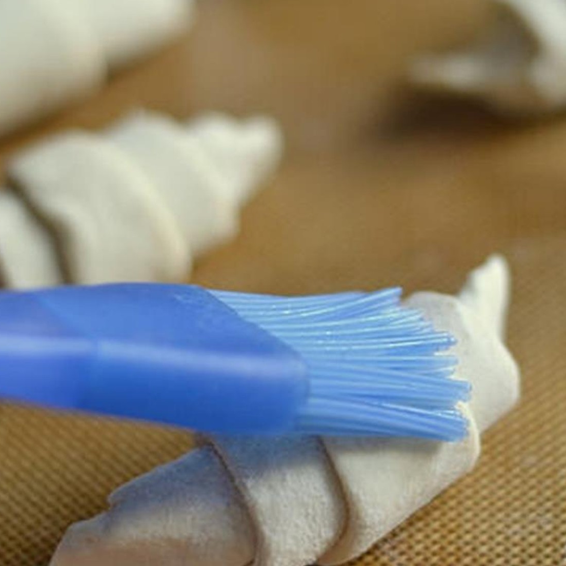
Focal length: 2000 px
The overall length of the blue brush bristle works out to 0.049 m.
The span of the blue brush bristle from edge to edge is 0.028 m.
